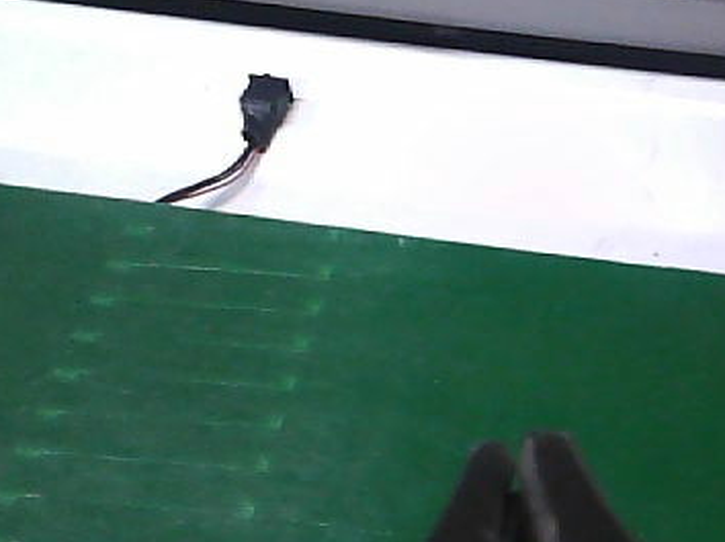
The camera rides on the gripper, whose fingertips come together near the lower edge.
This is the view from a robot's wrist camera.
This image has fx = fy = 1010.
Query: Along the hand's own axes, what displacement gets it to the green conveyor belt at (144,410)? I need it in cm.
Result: left by 12.2, then down by 9.4, then forward by 18.8
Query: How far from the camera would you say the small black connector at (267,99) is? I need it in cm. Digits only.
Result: 49.1
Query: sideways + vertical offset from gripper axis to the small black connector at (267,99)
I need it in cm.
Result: left by 12.4, then down by 3.5
